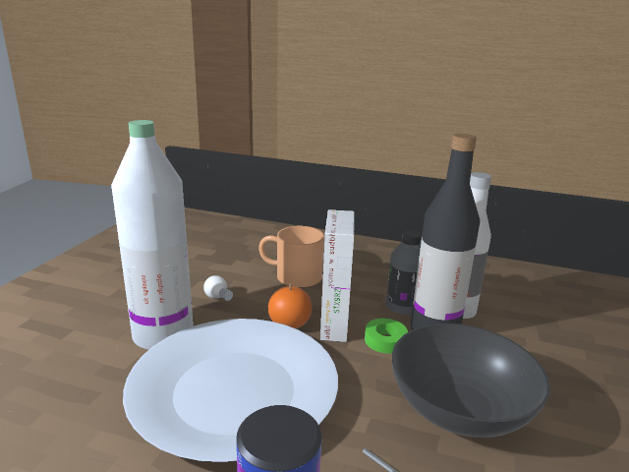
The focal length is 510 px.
Say whether the bulb at pixel (217, 288) is located less than 50 centimetres from the camera that shot this.
=> No.
If I'm looking through this camera, how far away is the bottle at pixel (448, 243)? No need to be exact. Spell it out.
=> Sixty-nine centimetres.
I want to know how far the bowl at pixel (469, 379) is from the camera. No need to be exact. Spell it out.
=> Sixty-seven centimetres.
